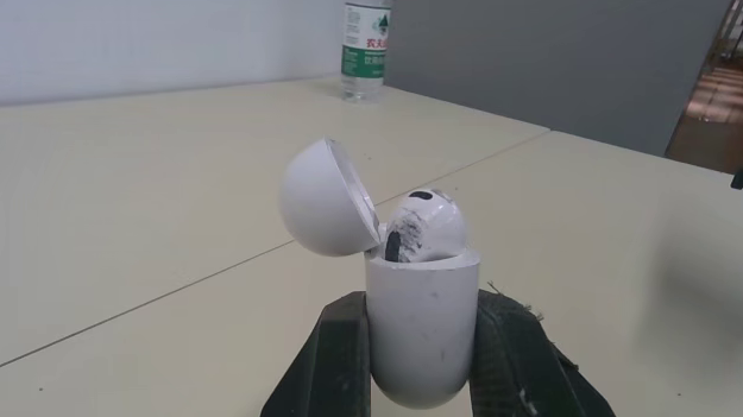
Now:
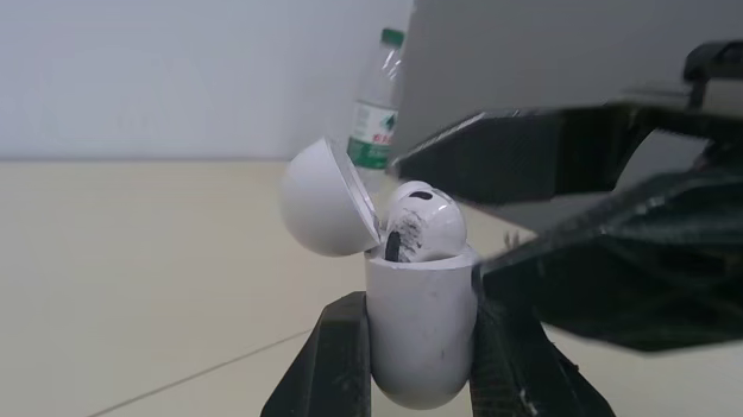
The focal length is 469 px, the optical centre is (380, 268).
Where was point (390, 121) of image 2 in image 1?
[383, 23]
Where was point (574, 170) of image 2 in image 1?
moved
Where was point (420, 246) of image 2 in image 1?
moved
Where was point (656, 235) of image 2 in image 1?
moved
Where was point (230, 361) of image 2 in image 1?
[241, 260]
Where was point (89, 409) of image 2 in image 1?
[110, 309]
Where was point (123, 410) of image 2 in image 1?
[142, 308]
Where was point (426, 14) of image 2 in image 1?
out of view
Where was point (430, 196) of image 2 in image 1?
on the gripper
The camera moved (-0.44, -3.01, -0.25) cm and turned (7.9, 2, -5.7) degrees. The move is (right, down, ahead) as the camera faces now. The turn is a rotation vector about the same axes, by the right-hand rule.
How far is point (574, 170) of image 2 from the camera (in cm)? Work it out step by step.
Same point in image 1: it moved, so can't triangulate
Estimated depth ≈ 13.4 cm
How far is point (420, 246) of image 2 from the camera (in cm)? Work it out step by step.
Same point in image 1: it moved, so can't triangulate
Estimated depth ≈ 7.6 cm
